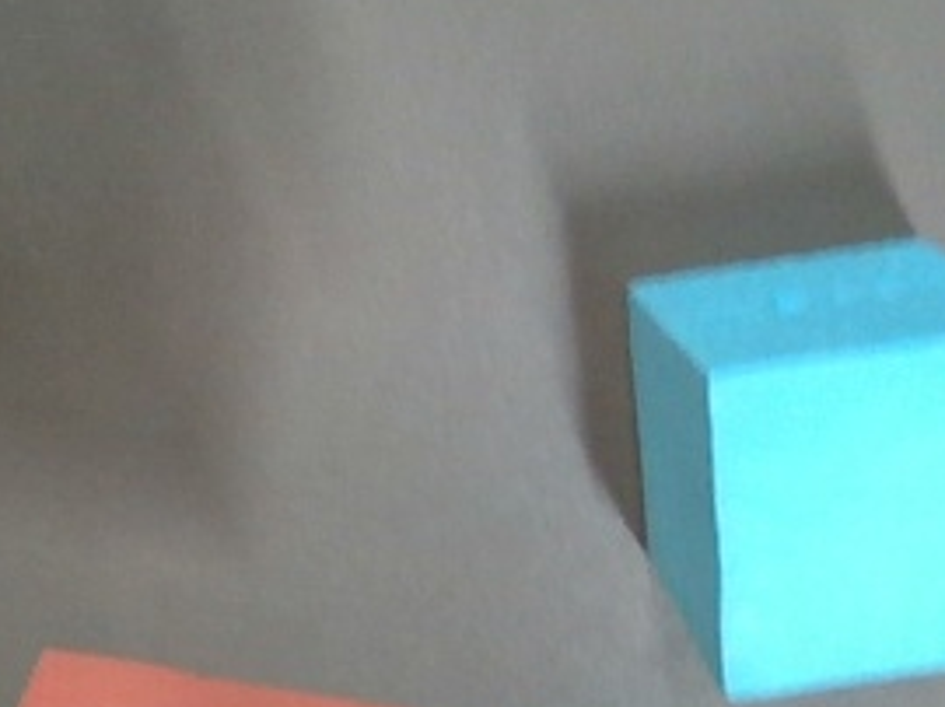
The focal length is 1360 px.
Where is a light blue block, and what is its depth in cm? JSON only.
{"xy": [855, 411], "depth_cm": 21.8}
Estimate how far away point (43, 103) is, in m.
0.25
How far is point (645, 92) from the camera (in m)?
0.26
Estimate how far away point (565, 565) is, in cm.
29.1
